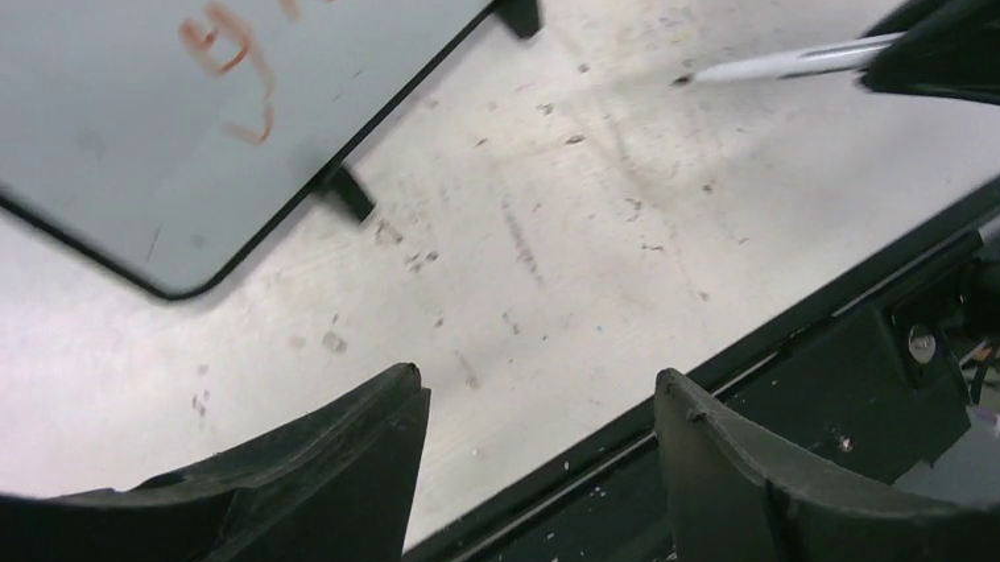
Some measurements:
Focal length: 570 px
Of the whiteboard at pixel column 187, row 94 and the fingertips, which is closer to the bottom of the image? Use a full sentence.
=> The fingertips are nearer the bottom of the image than the whiteboard at pixel column 187, row 94.
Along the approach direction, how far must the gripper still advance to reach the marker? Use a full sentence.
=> For the fingertips to be even with the marker, the arm must advance 12.1 centimetres.
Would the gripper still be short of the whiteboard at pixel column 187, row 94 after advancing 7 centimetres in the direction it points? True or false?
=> true
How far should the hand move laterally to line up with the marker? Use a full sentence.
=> The side offset from the fingertips to the marker works out to 10.7 centimetres to the right.
